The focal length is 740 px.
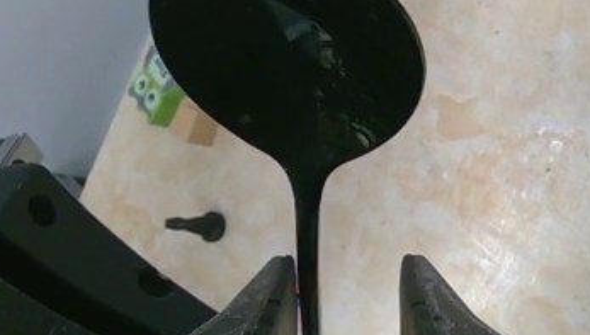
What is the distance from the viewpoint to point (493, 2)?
1.432 feet

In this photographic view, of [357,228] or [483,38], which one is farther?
[357,228]

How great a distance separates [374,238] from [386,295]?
37 millimetres

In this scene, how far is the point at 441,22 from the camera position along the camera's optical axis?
46.0 centimetres

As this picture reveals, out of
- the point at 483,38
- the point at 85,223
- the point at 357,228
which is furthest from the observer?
the point at 357,228

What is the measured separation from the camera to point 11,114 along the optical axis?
69.5 centimetres

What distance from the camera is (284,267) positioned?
0.135m

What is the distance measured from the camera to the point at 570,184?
390mm

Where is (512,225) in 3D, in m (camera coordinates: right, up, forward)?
(0.124, -0.033, 0.409)

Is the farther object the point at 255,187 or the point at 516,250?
the point at 255,187

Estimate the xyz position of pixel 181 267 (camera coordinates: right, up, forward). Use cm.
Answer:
(-8.9, -8.0, 59.7)

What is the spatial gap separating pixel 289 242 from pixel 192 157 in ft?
0.401

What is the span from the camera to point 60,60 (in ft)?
2.286

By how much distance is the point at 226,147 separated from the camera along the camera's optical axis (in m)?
0.579

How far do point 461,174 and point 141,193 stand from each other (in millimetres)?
309

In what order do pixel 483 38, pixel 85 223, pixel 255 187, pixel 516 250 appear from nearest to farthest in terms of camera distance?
pixel 85 223
pixel 516 250
pixel 483 38
pixel 255 187

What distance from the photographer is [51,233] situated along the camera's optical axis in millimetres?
172

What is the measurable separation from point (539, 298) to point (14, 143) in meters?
0.294

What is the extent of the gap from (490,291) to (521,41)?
0.147m

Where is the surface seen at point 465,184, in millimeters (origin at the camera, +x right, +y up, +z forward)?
(102, -10, 433)

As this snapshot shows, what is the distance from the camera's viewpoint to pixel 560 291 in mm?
386

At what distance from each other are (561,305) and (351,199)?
0.523ft

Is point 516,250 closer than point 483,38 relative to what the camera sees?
Yes
